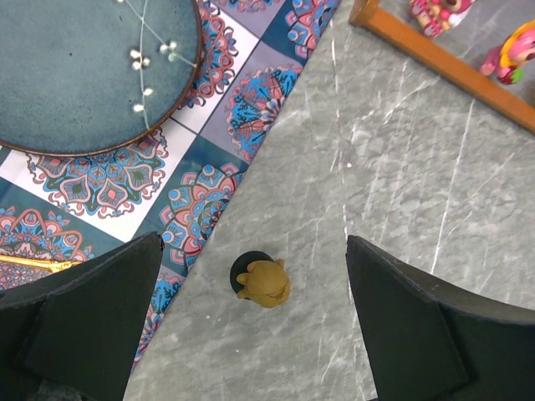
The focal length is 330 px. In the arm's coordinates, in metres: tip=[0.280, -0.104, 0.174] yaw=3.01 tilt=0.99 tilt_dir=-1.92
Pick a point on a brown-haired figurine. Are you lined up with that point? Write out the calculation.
Brown-haired figurine: at (259, 277)
Where the gripper would land if lowered vertically: (207, 233)
Gap right in the picture ≈ 0.038 m
Gap up in the picture ≈ -0.034 m
Picture right, in the arm's axes = (cos(yaw), sin(yaw)) = (cos(3.01), sin(3.01)) = (-0.991, 0.131)
Picture up, in the arm's axes = (-sin(yaw), cos(yaw)) = (-0.131, -0.991)
Move = gap right × picture right + gap up × picture up = 0.038 × (-0.991, 0.131) + (-0.034) × (-0.131, -0.991) = (-0.033, 0.039) m
Target = tip + move = (0.280, -0.104) + (-0.033, 0.039) = (0.247, -0.065) m
Distance to move = √((-0.033)² + 0.039²) = 0.051 m
Lined up (within 0.02 m)? 0.051 ≥ 0.02, so no
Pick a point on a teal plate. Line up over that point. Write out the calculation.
Teal plate: at (80, 63)
Where the gripper would land if lowered vertically: (207, 233)
Gap right in the picture ≈ -0.109 m
Gap up in the picture ≈ 0.140 m
Picture right, in the arm's axes = (cos(yaw), sin(yaw)) = (cos(3.01), sin(3.01)) = (-0.991, 0.131)
Picture up, in the arm's axes = (-sin(yaw), cos(yaw)) = (-0.131, -0.991)
Move = gap right × picture right + gap up × picture up = -0.109 × (-0.991, 0.131) + 0.140 × (-0.131, -0.991) = (0.090, -0.153) m
Target = tip + move = (0.280, -0.104) + (0.090, -0.153) = (0.370, -0.257) m
Distance to move = √(0.090² + (-0.153)²) = 0.178 m
Lined up before moving (within 0.02 m)? 0.178 ≥ 0.02, so no
